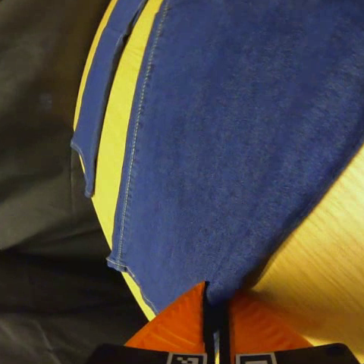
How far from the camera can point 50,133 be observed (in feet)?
1.741

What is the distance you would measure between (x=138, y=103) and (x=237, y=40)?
0.368 feet

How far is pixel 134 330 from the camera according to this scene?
0.463 meters

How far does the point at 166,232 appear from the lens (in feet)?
0.556

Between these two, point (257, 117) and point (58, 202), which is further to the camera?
point (58, 202)

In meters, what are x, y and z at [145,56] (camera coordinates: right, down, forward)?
(-0.036, -0.123, 0.184)

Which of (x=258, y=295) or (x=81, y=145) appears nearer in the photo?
(x=258, y=295)

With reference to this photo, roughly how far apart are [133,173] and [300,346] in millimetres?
186

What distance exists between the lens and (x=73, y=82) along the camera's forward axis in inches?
19.19

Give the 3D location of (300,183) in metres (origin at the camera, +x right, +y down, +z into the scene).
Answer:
(0.043, 0.000, 0.081)

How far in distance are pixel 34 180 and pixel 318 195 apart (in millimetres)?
671

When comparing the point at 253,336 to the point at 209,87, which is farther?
the point at 209,87

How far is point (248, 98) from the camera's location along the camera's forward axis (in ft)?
0.325

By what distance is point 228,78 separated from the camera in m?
0.108

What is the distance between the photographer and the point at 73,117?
54.6 cm

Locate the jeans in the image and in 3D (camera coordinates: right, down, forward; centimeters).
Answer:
[109,64], at (-10.9, -18.5, 29.6)

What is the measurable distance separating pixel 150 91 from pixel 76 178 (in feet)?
1.843

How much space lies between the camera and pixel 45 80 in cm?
43.6
